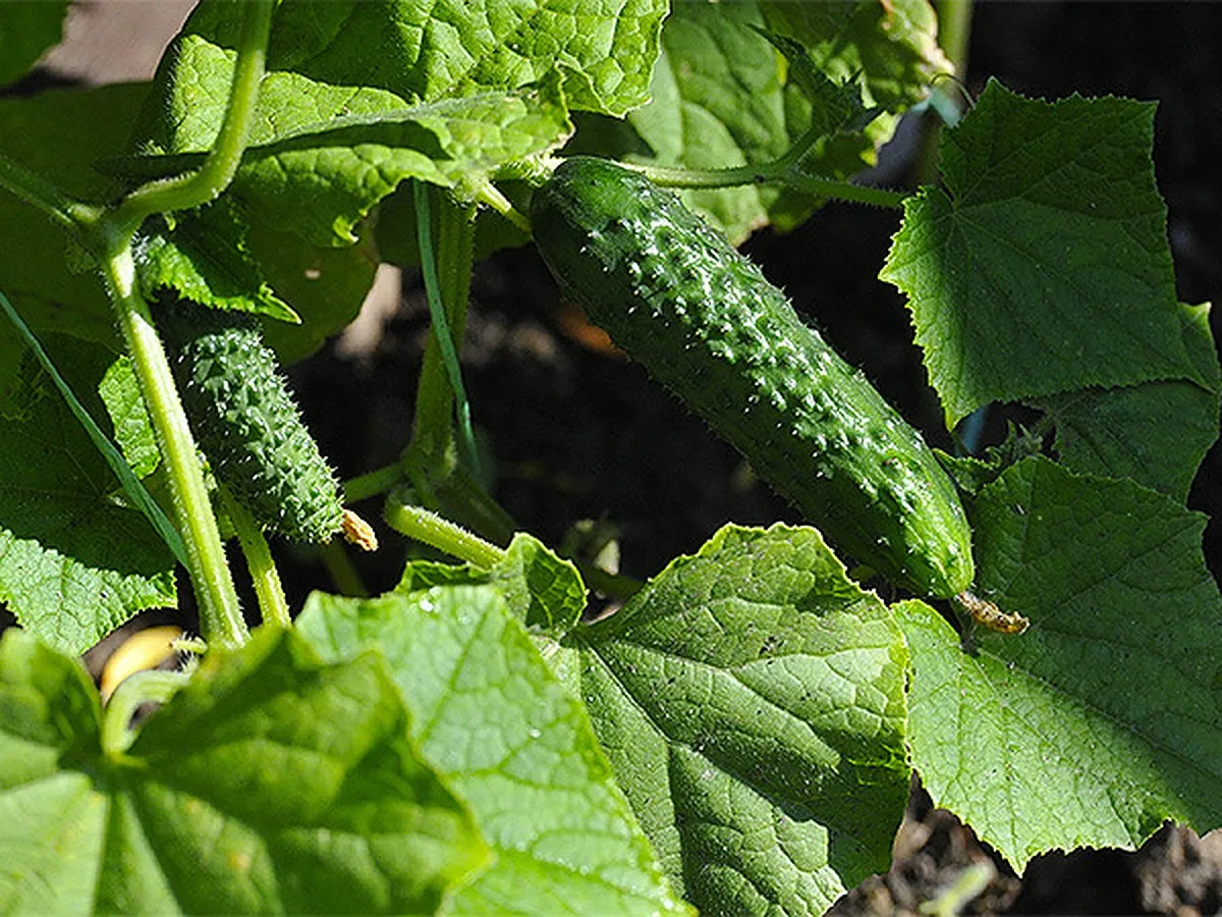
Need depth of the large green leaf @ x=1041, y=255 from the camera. 444mm
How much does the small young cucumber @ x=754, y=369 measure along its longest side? 106mm
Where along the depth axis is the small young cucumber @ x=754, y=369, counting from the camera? 417mm
